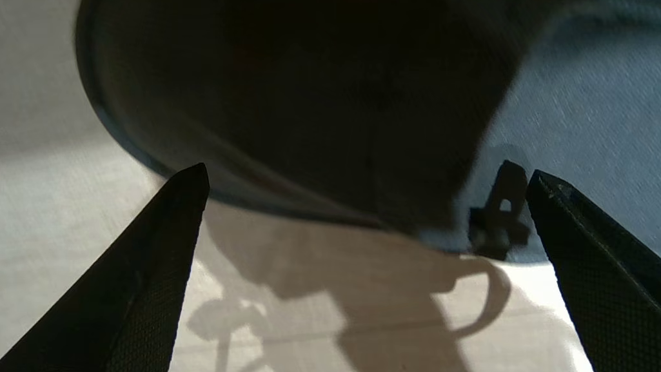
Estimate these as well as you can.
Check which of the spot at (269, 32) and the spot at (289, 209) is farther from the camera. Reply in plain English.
The spot at (289, 209) is further away.
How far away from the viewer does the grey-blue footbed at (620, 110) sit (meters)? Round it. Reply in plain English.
About 0.15m from the camera.
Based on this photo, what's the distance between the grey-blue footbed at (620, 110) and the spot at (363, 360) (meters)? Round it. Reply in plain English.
Close to 0.16m.
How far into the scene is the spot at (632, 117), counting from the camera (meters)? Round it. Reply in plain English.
Somewhere near 0.15m.
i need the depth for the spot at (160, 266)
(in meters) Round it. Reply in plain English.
The depth is 0.09m.
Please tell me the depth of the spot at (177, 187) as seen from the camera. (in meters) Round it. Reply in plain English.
The depth is 0.10m.
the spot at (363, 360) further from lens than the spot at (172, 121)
yes
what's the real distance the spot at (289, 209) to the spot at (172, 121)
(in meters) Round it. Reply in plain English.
It comes to 0.06m.
